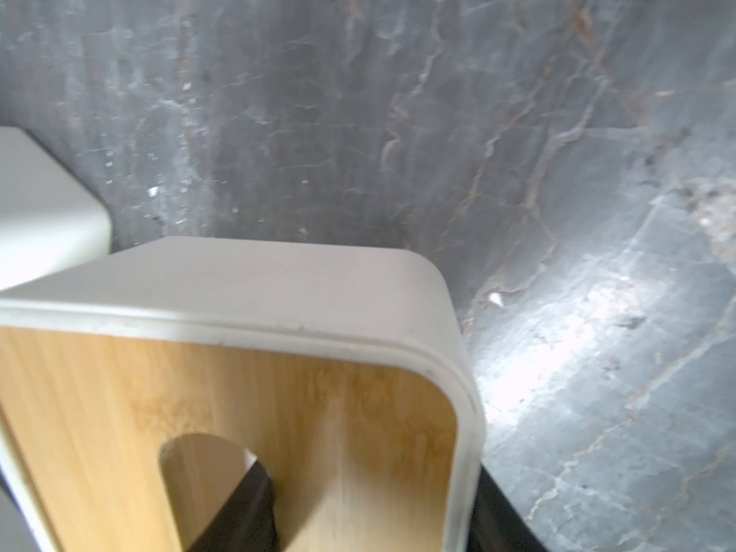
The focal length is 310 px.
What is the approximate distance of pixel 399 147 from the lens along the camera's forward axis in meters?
0.136

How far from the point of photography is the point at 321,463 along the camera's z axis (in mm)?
64

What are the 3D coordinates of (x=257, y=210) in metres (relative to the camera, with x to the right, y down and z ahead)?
(-0.064, -0.035, 0.179)

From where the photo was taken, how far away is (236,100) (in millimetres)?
162

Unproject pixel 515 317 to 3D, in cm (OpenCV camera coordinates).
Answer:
(6.6, 1.7, 13.8)

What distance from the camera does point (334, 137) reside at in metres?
0.147

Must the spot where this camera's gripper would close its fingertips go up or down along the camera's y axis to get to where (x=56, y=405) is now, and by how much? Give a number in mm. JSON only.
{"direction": "up", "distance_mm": 22}

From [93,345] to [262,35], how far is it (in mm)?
144

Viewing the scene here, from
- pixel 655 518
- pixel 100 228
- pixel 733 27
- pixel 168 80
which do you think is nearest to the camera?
pixel 733 27

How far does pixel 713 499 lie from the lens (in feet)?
0.419

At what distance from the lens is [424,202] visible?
0.455ft

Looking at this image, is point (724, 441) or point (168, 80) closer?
point (724, 441)

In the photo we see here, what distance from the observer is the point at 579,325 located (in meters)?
0.128

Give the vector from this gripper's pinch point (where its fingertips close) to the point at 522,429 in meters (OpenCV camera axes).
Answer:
(0.076, 0.021, 0.058)

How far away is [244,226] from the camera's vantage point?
187 millimetres

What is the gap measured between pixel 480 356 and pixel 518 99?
0.341ft

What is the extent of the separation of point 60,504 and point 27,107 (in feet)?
0.976

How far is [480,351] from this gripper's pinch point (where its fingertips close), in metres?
0.078

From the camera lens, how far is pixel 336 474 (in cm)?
6.5

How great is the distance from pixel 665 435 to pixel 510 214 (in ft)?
0.353

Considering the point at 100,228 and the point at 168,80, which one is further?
the point at 100,228

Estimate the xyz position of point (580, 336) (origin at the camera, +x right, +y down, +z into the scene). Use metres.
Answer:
(0.089, 0.024, 0.129)

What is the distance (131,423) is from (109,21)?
22.4 cm

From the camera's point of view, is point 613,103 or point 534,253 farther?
point 534,253

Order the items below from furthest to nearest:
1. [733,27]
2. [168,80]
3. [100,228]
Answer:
[100,228] → [168,80] → [733,27]

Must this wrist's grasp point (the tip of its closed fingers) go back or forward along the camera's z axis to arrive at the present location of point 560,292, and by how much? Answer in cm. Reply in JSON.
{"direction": "forward", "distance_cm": 3.2}

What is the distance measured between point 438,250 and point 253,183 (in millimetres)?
109
